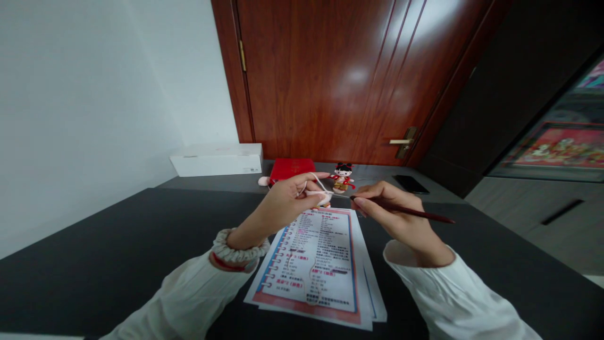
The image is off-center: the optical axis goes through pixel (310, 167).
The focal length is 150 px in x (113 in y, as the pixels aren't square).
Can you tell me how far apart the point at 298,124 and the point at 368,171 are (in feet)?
1.743

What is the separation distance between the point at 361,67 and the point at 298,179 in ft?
2.602

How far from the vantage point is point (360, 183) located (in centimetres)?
69.7

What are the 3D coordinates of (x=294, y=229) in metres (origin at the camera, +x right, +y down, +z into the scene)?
(-0.042, 0.222, 0.405)

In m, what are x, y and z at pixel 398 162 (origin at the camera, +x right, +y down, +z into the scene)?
(0.543, -0.041, 0.915)

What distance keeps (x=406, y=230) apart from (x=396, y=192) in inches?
2.08

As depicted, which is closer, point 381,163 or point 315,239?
point 315,239

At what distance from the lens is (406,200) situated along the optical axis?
158 millimetres

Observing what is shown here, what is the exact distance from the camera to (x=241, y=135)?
2.761 ft

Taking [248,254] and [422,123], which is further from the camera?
[422,123]

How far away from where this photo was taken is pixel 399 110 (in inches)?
29.64

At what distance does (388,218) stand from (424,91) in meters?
0.881

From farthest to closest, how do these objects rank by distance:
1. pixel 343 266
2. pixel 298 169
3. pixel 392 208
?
pixel 298 169 → pixel 343 266 → pixel 392 208

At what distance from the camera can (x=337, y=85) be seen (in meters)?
0.701

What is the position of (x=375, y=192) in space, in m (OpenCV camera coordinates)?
(0.076, 0.038, 0.173)

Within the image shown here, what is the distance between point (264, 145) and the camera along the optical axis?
2.959ft

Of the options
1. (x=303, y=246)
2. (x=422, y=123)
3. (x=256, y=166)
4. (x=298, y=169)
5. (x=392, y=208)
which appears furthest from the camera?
(x=422, y=123)

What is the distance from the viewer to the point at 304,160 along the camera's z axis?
710mm

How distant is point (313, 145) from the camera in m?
0.879

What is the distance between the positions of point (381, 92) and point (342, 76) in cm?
20.8

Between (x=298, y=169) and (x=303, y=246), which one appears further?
(x=298, y=169)

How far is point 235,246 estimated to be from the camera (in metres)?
0.170

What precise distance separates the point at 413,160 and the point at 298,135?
0.699 m
